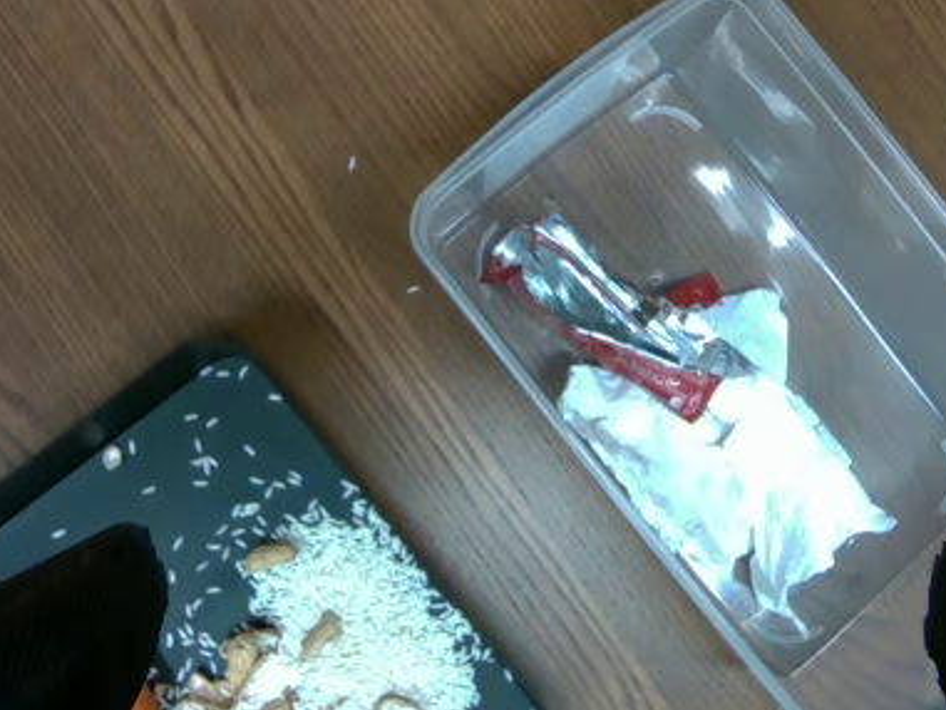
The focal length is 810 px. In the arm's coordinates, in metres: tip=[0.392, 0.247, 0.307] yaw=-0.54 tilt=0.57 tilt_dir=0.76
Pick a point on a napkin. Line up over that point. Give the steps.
Napkin: pixel (746, 485)
Spot straight below the gripper: (440, 406)
Offset right in the picture ≈ 0.152 m
Offset up in the picture ≈ -0.038 m
Picture right, in the arm's axes = (cos(yaw), sin(yaw)) = (cos(-0.54), sin(-0.54)) = (0.858, -0.514)
Picture up, in the arm's axes = (-sin(yaw), cos(yaw)) = (0.514, 0.858)
Move = offset right * picture right + offset up * picture up = 0.152 * (0.858, -0.514) + (-0.038) * (0.514, 0.858) = (0.111, -0.111) m
Goal = tip + move = (0.392, 0.247) + (0.111, -0.111) = (0.503, 0.136) m
Length of the move = sqrt(0.111^2 + (-0.111)^2) = 0.157 m
Already lined up (within 0.02 m)? 0.157 >= 0.02, so no
